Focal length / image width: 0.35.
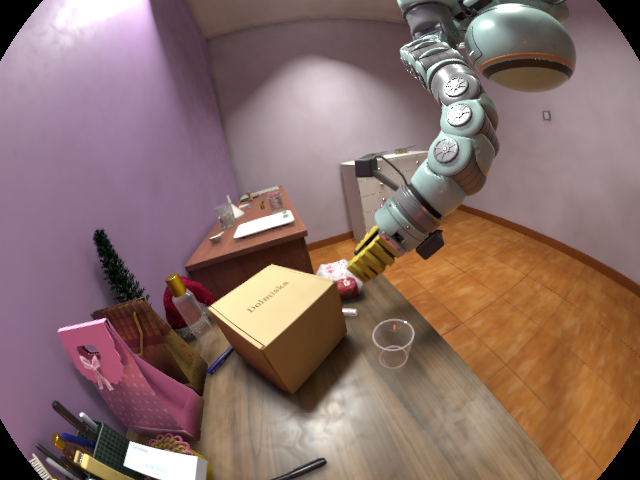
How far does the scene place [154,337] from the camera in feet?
0.713

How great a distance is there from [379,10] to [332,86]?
3.870ft

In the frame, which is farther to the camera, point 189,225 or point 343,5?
point 343,5

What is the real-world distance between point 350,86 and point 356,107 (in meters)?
0.247

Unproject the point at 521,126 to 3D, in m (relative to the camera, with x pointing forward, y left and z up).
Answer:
(1.240, -1.869, 1.053)

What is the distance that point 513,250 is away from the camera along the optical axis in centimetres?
145.4

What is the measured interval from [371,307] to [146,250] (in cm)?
53.8

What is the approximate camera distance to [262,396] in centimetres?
24.3

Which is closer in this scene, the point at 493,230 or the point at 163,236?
the point at 163,236

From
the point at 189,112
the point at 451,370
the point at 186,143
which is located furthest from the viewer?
the point at 189,112

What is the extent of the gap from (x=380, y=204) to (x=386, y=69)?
1.614 metres

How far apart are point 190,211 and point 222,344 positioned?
632mm

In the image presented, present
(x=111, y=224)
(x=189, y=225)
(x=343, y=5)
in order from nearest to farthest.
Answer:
(x=111, y=224) → (x=189, y=225) → (x=343, y=5)

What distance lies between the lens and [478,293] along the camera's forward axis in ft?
3.944

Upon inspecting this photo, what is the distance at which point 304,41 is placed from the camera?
64.34 inches

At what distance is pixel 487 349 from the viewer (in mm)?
821

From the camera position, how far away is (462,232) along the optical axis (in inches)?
78.77

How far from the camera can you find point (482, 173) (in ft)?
0.639

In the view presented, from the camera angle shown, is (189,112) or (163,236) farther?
(189,112)

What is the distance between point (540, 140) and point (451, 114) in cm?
214.2

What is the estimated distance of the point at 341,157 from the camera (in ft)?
7.115

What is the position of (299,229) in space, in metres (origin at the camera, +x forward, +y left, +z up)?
(0.685, 0.064, 0.033)

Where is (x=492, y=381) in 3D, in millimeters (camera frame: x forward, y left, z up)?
(655, -806, -661)
